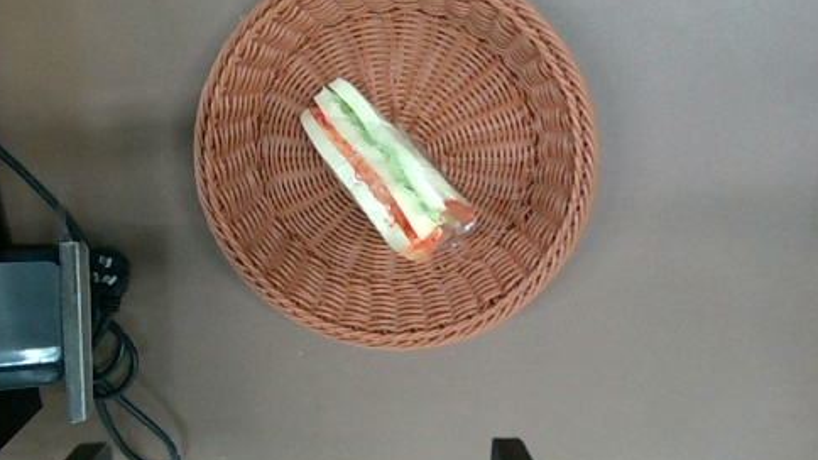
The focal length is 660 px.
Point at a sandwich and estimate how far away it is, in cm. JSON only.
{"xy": [387, 173], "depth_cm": 43.4}
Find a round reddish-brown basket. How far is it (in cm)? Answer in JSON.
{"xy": [526, 83], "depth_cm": 48.9}
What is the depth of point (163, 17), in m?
0.51
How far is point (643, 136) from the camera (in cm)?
51.4
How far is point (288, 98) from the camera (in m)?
0.51
